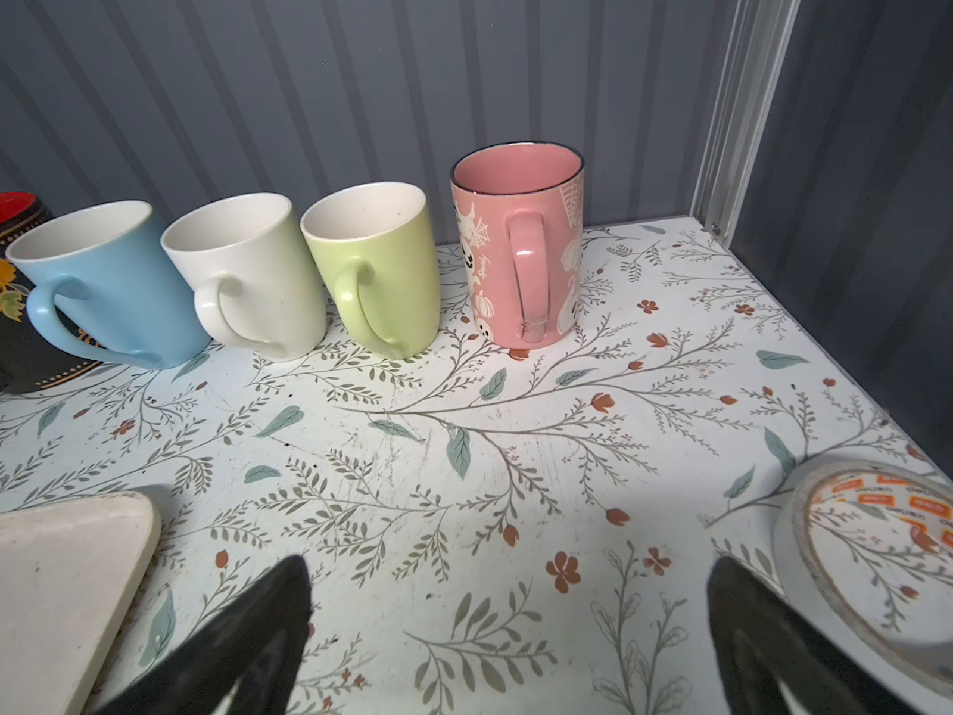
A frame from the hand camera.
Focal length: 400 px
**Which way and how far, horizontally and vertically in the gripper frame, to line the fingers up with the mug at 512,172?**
Shift 3 millimetres to the left and 66 millimetres up.

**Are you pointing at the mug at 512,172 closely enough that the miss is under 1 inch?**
No.

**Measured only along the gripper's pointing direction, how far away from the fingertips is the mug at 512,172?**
Looks like 248 millimetres.

